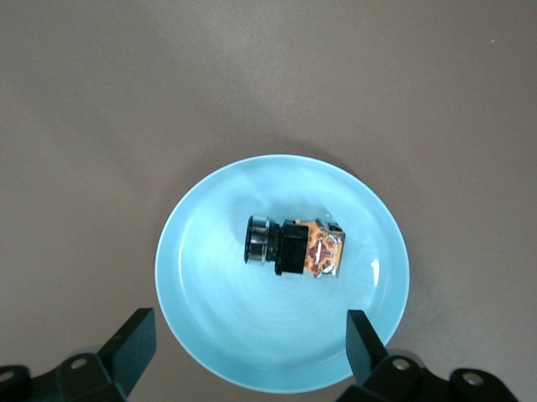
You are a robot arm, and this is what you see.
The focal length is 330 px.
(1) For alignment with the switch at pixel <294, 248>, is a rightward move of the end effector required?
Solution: yes
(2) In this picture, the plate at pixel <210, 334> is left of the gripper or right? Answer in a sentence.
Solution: In this image, the plate at pixel <210, 334> sits on the gripper's left.
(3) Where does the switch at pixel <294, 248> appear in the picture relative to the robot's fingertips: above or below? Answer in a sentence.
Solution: In the picture, the switch at pixel <294, 248> is above the robot's fingertips.
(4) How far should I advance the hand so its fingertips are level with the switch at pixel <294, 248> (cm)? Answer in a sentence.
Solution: The approach depth from the fingertips to the switch at pixel <294, 248> is about 6 centimetres.
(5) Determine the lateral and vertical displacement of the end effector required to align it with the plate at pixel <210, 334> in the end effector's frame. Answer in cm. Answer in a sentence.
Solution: To line the gripper up with the plate at pixel <210, 334> in its own frame, it should move 4 centimetres to the left and 5 centimetres down.
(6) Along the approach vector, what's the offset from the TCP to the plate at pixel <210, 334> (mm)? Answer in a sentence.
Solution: In the gripper's forward direction, the gap from the tips to the plate at pixel <210, 334> measures 94 millimetres.
